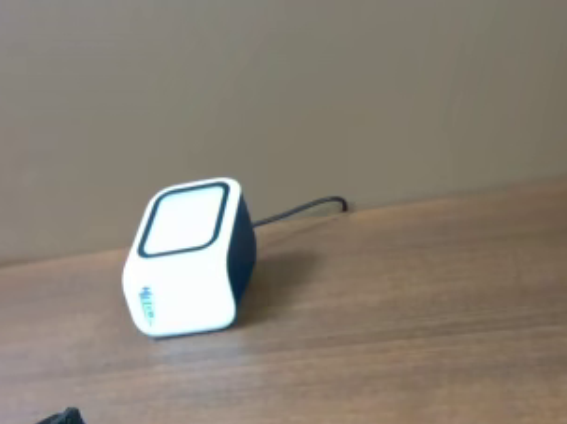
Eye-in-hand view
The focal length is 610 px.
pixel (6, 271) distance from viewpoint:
759 mm
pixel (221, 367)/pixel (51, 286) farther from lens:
pixel (51, 286)
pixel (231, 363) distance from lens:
453 mm
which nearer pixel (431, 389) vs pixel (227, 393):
pixel (431, 389)
